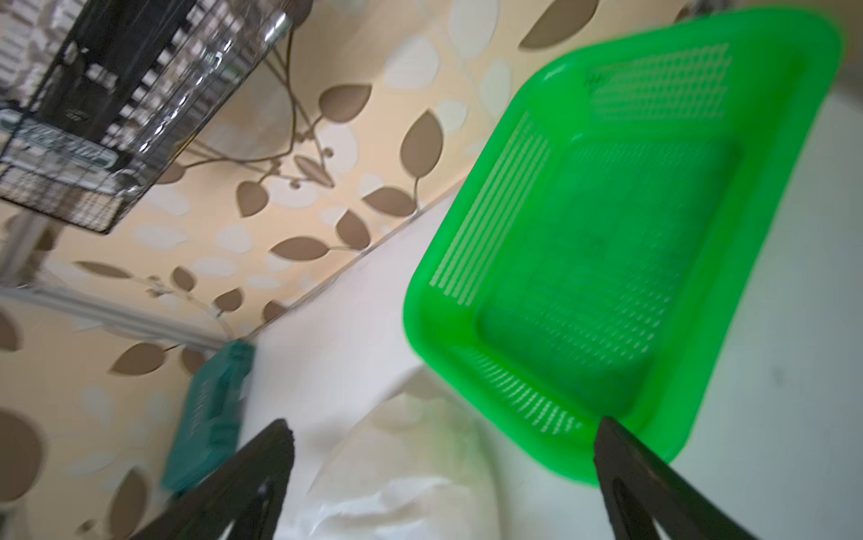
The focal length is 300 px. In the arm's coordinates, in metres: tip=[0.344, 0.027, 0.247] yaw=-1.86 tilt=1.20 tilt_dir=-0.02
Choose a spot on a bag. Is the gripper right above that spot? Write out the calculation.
Bag: pixel (405, 468)
Spot straight below the gripper: (569, 477)
Error right in the picture ≈ -0.150 m
Error up in the picture ≈ 0.012 m
Picture right, in the arm's axes = (cos(yaw), sin(yaw)) = (cos(-1.86), sin(-1.86)) = (-0.285, -0.958)
Picture up, in the arm's axes = (-sin(yaw), cos(yaw)) = (0.958, -0.285)
Move = error right * picture right + error up * picture up = -0.150 * (-0.285, -0.958) + 0.012 * (0.958, -0.285) = (0.054, 0.140) m
Goal = tip + move = (0.344, 0.027) + (0.054, 0.140) = (0.398, 0.167) m
Distance to move = sqrt(0.054^2 + 0.140^2) = 0.150 m
Lined up (within 0.02 m)? 0.150 >= 0.02, so no
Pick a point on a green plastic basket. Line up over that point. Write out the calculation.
Green plastic basket: pixel (606, 233)
Spot straight below the gripper: (569, 477)
Error right in the picture ≈ 0.074 m
Error up in the picture ≈ 0.211 m
Picture right, in the arm's axes = (cos(yaw), sin(yaw)) = (cos(-1.86), sin(-1.86)) = (-0.285, -0.958)
Picture up, in the arm's axes = (-sin(yaw), cos(yaw)) = (0.958, -0.285)
Move = error right * picture right + error up * picture up = 0.074 * (-0.285, -0.958) + 0.211 * (0.958, -0.285) = (0.181, -0.131) m
Goal = tip + move = (0.344, 0.027) + (0.181, -0.131) = (0.525, -0.104) m
Distance to move = sqrt(0.181^2 + (-0.131)^2) = 0.223 m
Already lined up (within 0.02 m)? 0.223 >= 0.02, so no
